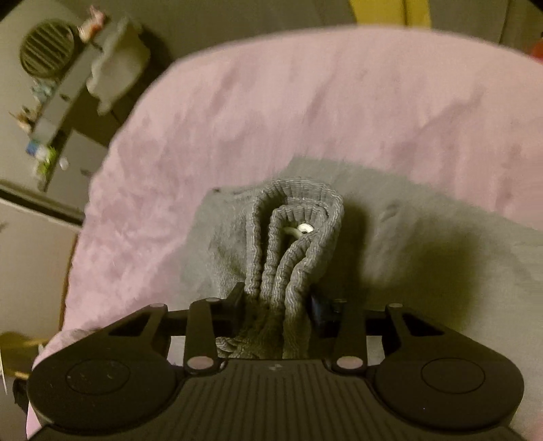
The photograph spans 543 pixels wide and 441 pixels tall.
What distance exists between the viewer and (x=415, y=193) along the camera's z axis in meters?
0.234

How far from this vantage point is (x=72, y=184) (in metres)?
1.233

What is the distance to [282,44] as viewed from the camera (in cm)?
42.7

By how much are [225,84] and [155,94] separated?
0.298 meters

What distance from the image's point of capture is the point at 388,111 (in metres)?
0.287

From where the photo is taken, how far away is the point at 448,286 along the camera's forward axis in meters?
0.187

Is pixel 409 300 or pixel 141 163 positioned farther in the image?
pixel 141 163

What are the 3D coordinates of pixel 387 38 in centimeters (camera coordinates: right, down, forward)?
(21.1, -36.6, 33.2)

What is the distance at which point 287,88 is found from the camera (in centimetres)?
37.1

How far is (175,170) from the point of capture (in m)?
0.430

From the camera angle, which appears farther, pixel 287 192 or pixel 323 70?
pixel 323 70

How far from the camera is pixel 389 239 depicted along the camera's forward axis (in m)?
0.226

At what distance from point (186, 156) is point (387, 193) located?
34.8cm

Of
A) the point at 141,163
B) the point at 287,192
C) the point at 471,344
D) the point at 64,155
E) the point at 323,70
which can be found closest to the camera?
the point at 471,344

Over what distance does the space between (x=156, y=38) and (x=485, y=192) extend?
70.93 inches

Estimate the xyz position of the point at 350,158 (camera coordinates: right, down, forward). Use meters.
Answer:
(0.094, -0.093, 0.291)

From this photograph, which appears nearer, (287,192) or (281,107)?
(287,192)

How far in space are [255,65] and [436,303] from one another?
503 millimetres

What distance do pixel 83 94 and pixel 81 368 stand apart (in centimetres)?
187.7

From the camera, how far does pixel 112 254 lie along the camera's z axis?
0.448 metres

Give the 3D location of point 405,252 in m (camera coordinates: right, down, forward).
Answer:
(0.124, 0.017, 0.215)

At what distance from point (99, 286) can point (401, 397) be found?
0.568 metres

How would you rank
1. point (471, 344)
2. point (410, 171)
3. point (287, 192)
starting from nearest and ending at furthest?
1. point (471, 344)
2. point (287, 192)
3. point (410, 171)
